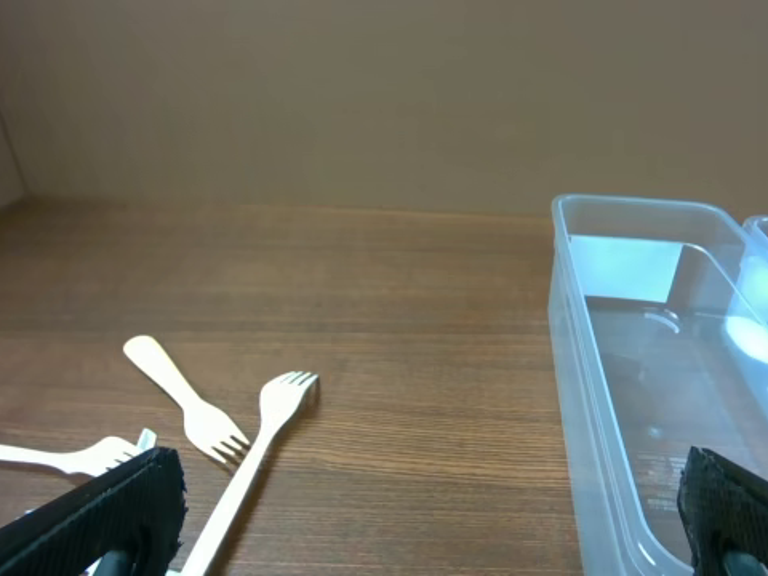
From the tips of the fingers, how far forward along the approach axis is the white plastic fork seen at (215, 434)? I need it in m. Return JSON.
=> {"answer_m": 0.170}
Figure out whether the white plastic fork seen at (215, 434) lies left or right of the hand. Return JSON.
=> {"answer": "left"}
